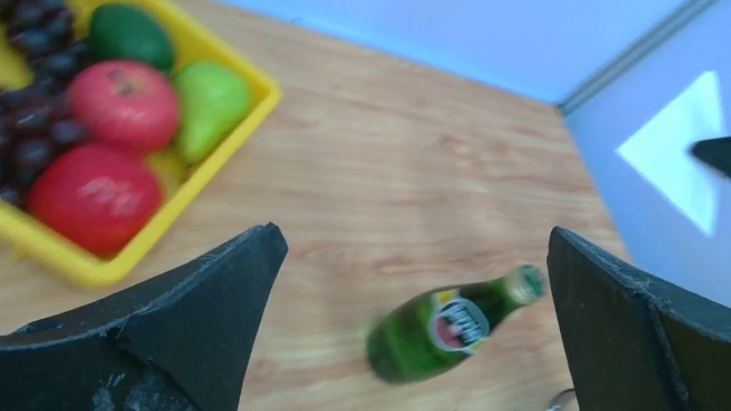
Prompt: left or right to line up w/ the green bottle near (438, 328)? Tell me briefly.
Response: right

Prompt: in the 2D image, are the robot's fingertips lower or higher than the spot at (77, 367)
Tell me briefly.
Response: The robot's fingertips are higher in the 2D image.

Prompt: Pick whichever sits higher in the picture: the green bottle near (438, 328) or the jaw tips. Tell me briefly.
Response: The jaw tips are higher in the picture.

